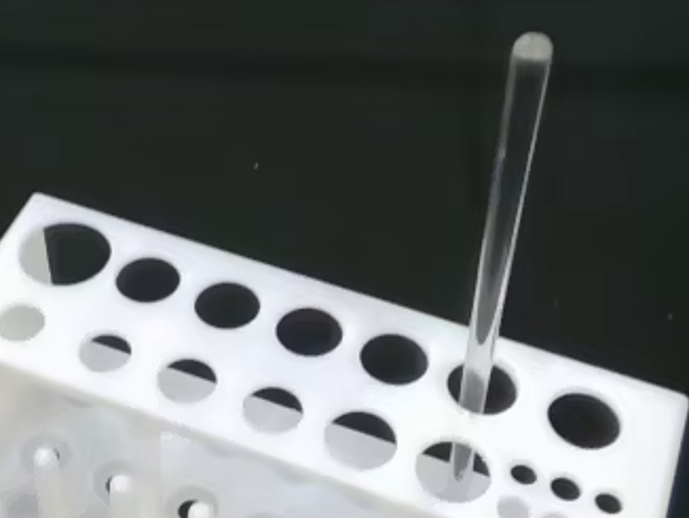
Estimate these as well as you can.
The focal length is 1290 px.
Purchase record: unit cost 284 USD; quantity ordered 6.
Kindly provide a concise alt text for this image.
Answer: A clear rod leans upright in a white, multi-holed rack against a dark surface.
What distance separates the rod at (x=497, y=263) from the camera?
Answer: Measured from the camera, the rod at (x=497, y=263) is 33 cm away.
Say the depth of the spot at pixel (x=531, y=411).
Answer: The picture puts the spot at pixel (x=531, y=411) at a depth of 40 cm.
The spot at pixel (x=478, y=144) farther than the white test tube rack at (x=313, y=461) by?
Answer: The distance from the camera to the spot at pixel (x=478, y=144) exceeds that to the white test tube rack at (x=313, y=461) by 23 cm.
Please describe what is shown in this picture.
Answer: The picture shows a white rack with rows of round holes against a dark background, with a clear, slender rod standing at a slant in one of the holes.
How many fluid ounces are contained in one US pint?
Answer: 16 US fluid ounces
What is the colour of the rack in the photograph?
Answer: The rack is white.
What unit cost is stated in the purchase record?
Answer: 284 USD
